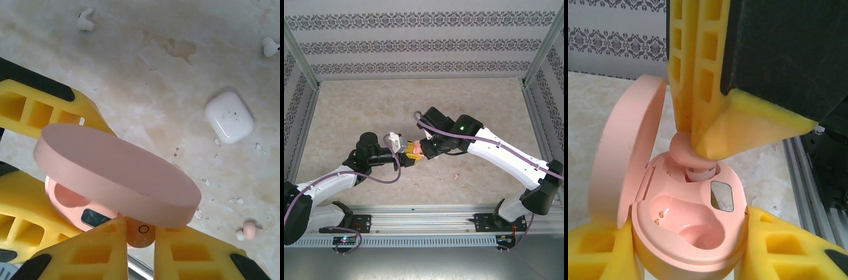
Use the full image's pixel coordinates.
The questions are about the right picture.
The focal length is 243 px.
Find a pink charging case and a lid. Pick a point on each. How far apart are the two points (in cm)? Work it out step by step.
Pink charging case: pixel (679, 256), depth: about 6.5 cm
Lid: pixel (628, 153), depth: about 5.6 cm
Gap across the image: about 3.1 cm
Depth gap = 6.5 - 5.6 = 0.9 cm
Straight-line distance = sqrt(gap across the image^2 + depth gap^2) = sqrt(3.1^2 + 0.9^2) = 3.2 cm
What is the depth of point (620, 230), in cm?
7.0
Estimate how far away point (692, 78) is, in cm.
9.0
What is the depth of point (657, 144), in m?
0.45
